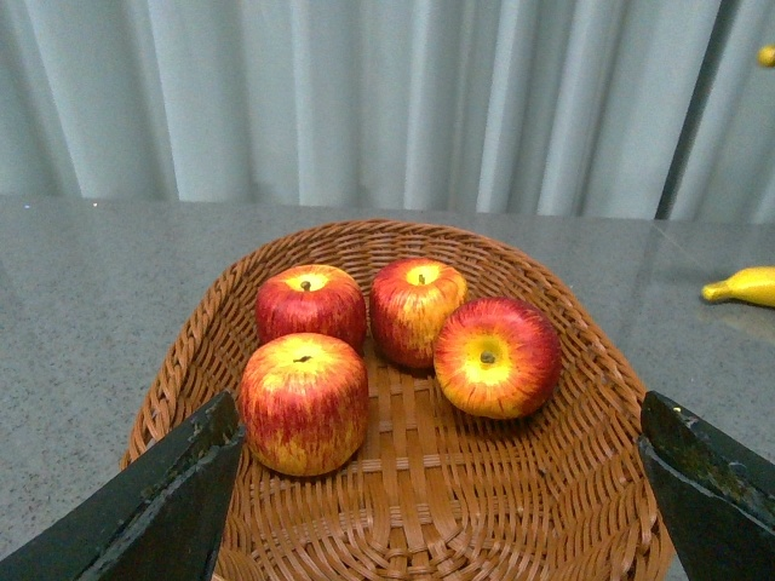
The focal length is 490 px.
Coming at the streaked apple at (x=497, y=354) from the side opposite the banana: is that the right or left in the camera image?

Left

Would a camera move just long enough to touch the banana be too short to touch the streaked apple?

No

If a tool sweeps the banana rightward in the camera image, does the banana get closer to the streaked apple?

No

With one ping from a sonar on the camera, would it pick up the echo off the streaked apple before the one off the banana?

Yes

